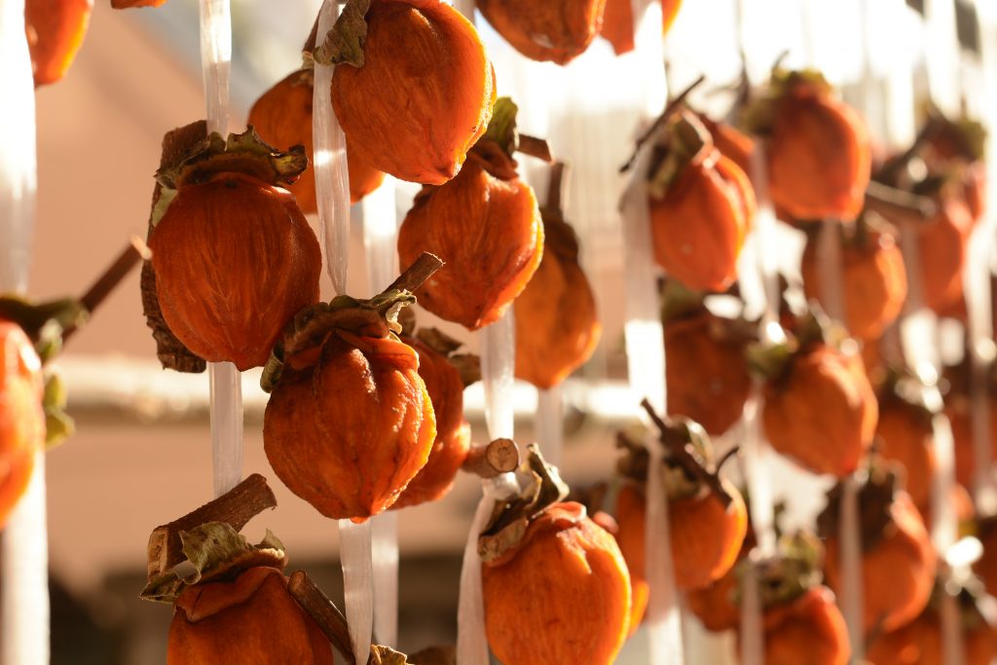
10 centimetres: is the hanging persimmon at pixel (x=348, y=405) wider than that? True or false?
False
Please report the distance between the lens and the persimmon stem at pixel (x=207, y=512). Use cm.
59.0
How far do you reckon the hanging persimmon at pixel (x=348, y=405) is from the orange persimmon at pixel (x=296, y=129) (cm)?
12.5
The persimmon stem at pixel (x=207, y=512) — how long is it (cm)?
4.5
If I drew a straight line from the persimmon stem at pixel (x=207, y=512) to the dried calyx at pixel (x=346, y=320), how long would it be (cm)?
7.5
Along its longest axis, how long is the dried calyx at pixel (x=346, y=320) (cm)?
6.8
